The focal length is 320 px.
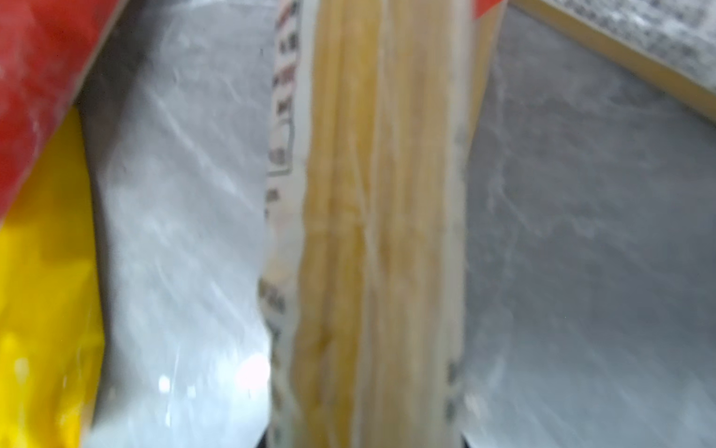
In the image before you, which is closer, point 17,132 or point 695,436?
point 17,132

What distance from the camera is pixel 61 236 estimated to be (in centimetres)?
10.8

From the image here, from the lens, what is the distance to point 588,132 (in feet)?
0.368

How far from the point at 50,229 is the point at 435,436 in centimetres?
13.0

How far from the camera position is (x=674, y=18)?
0.287ft

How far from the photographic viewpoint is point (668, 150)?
111 millimetres

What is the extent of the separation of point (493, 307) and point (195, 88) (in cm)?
13.8

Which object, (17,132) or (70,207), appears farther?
(70,207)

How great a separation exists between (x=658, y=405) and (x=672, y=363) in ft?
0.048

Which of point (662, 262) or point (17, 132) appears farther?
point (662, 262)

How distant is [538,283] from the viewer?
0.378 feet

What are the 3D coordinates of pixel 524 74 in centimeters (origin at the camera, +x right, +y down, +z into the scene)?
(6.2, -5.2, 11.3)

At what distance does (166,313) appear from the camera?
0.125 m

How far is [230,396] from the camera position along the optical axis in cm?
12.4

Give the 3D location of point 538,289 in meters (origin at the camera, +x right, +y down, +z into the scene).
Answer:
(0.065, 0.022, 0.115)

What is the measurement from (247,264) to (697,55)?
15.8 centimetres

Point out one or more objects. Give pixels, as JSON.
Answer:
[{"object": "red-ended bag", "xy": [378, 173]}]

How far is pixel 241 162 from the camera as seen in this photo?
12.1cm
